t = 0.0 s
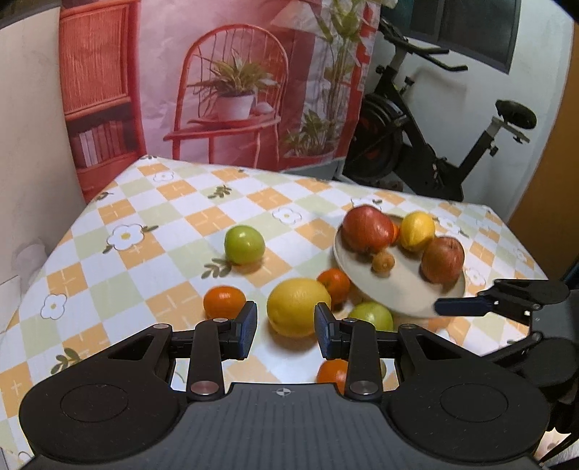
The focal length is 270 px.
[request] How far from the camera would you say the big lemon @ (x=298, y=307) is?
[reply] 8.8 inches
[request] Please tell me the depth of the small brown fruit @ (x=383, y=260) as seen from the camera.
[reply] 12.4 inches
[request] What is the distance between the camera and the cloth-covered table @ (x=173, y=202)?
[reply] 15.7 inches
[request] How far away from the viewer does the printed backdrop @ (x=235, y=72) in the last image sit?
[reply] 28.1 inches
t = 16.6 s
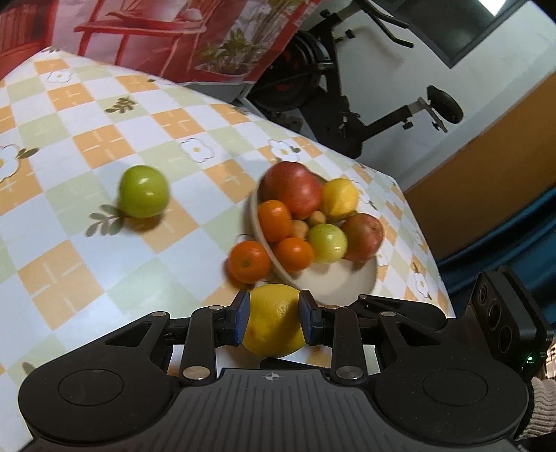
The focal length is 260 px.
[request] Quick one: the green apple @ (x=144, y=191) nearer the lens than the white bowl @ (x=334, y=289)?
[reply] yes
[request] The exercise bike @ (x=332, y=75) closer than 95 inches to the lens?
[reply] yes
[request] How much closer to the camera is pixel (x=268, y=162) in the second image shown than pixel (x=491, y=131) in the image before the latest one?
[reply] 18.5 inches
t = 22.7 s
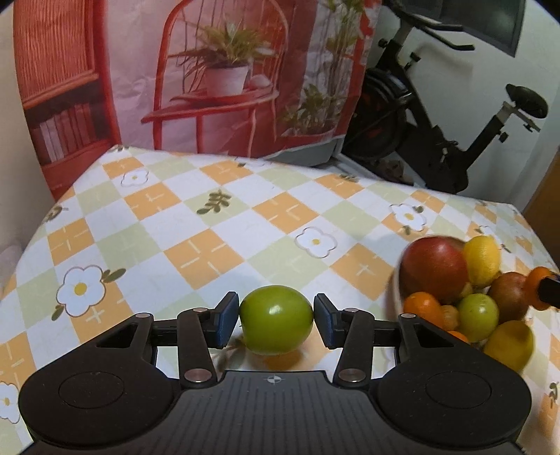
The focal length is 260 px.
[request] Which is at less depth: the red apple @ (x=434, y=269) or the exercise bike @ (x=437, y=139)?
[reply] the red apple
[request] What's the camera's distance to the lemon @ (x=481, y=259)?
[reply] 8.3 inches
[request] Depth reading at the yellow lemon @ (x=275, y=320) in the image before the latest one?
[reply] 6.0 inches
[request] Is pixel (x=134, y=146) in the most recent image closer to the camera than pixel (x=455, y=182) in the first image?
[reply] yes
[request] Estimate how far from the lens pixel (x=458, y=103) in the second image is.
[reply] 39.0 inches
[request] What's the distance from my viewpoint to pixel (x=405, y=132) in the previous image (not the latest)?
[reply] 48.8 inches
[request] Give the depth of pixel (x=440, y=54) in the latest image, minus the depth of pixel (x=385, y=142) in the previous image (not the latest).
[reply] -16.9 inches
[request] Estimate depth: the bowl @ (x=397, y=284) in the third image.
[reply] 8.2 inches
